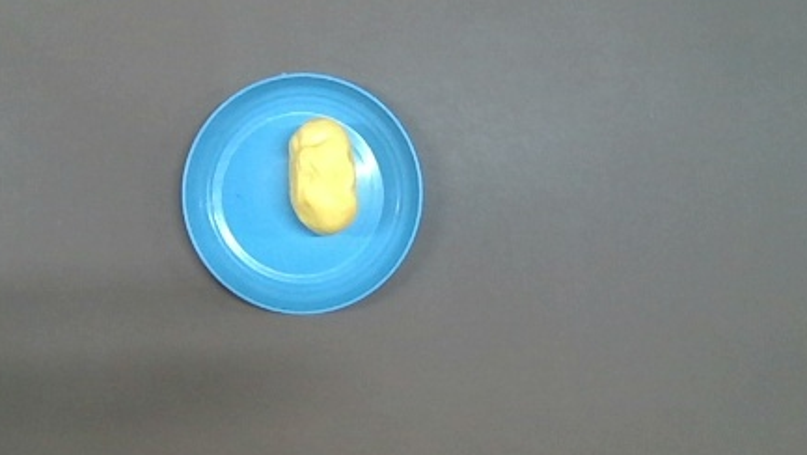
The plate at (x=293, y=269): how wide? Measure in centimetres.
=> Around 19.7cm
